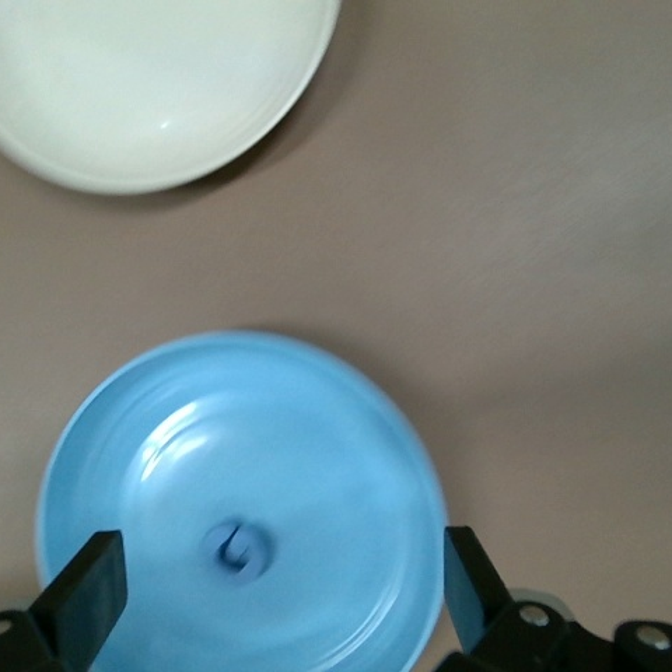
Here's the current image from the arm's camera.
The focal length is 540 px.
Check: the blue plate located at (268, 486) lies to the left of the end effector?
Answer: yep
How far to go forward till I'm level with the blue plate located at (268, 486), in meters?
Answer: In the gripper's forward direction, the gap from the tips to the blue plate located at (268, 486) measures 0.112 m.
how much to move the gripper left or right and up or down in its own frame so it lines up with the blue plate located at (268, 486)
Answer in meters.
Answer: The alignment correction needed for the blue plate located at (268, 486) in the tool frame is 0.016 m left and 0.029 m down.
